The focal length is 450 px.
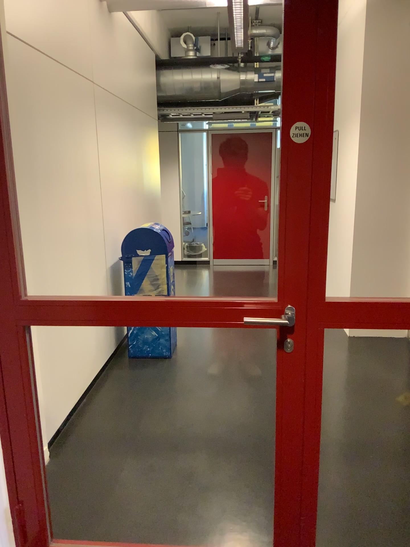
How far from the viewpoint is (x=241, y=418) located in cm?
284

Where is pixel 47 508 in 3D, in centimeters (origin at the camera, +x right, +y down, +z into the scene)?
(-63, 94, 181)

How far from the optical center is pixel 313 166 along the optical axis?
4.48ft

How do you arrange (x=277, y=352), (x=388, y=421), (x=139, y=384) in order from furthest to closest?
(x=139, y=384)
(x=388, y=421)
(x=277, y=352)

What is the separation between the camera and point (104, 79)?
11.6 ft

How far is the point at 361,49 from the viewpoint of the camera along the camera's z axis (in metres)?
3.92

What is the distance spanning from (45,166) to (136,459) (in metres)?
1.65

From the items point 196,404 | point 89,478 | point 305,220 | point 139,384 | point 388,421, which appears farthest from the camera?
point 139,384

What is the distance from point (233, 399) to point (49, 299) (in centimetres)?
186

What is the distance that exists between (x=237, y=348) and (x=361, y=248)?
145cm

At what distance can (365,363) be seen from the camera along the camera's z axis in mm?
3543

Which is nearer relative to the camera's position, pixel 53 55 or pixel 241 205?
pixel 53 55

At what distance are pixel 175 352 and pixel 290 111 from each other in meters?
2.83

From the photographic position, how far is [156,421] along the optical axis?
2.82 metres

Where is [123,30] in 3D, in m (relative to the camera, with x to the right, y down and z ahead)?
(-0.75, -2.20, 4.14)

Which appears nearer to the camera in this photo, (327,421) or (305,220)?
(305,220)

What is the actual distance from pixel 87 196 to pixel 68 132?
19.2 inches

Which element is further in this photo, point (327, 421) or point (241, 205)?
point (241, 205)

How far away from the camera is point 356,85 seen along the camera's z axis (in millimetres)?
4047

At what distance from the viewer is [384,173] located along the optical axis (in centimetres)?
385

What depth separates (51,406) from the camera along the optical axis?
2.52 m

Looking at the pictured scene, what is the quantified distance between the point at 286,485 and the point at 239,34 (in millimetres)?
3423

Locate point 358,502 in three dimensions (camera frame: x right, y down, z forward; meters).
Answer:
(0.71, 1.07, 2.10)
